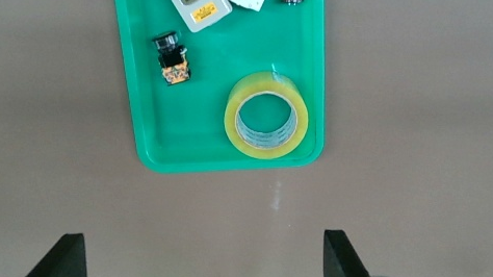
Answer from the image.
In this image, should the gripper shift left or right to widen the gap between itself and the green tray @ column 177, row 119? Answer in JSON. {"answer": "right"}
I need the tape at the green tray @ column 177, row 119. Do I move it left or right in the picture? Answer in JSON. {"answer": "left"}
